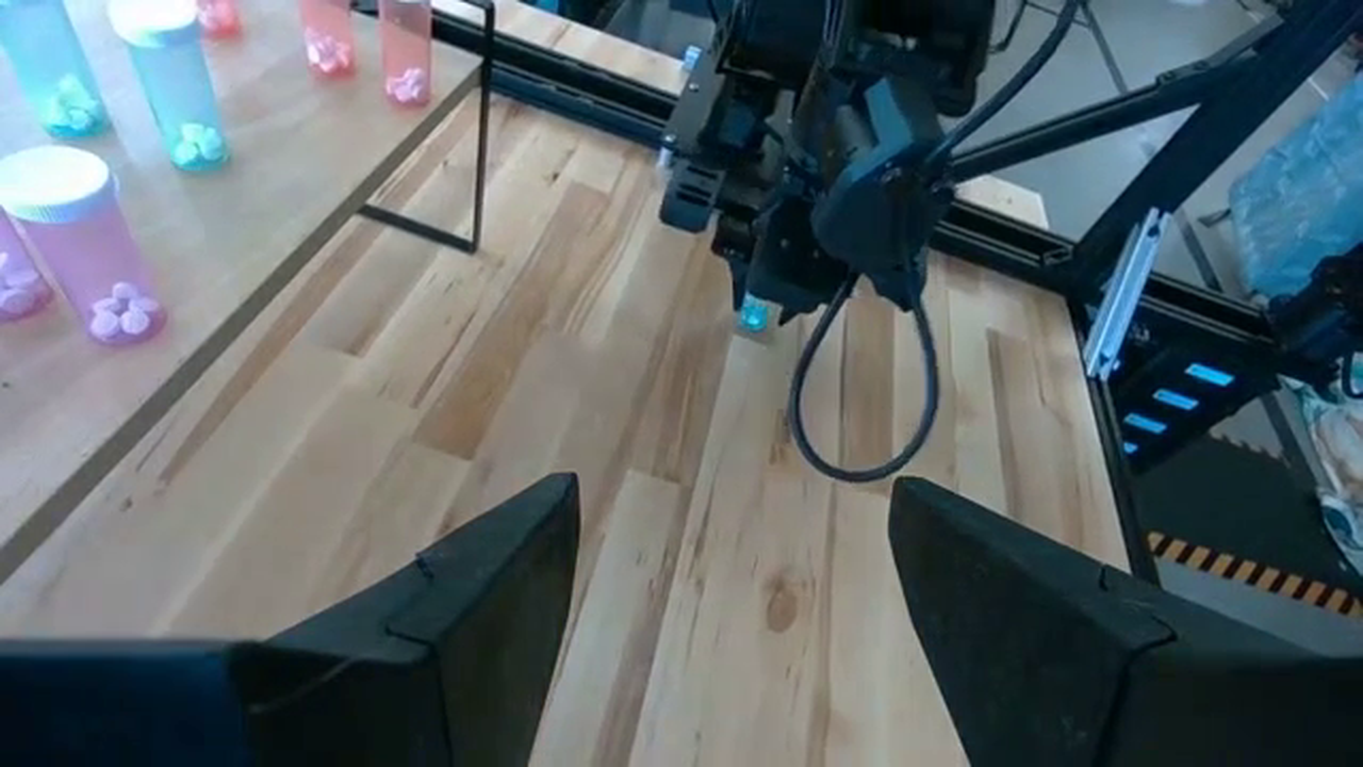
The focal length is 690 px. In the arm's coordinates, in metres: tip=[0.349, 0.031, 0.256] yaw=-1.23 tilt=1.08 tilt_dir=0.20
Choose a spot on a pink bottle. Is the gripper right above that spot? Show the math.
Pink bottle: pixel (58, 188)
Going straight down, the gripper lands: below the picture
Error right in the picture ≈ -0.177 m
Error up in the picture ≈ 0.112 m
Picture right, in the arm's axes = (cos(yaw), sin(yaw)) = (cos(-1.23), sin(-1.23)) = (0.334, -0.942)
Picture up, in the arm's axes = (-sin(yaw), cos(yaw)) = (0.942, 0.334)
Move = error right × picture right + error up × picture up = -0.177 × (0.334, -0.942) + 0.112 × (0.942, 0.334) = (0.046, 0.204) m
New position = tip + move = (0.349, 0.031) + (0.046, 0.204) = (0.395, 0.235) m
Distance to move = √(0.046² + 0.204²) = 0.209 m
Lined up (within 0.02 m)? 0.209 ≥ 0.02, so no
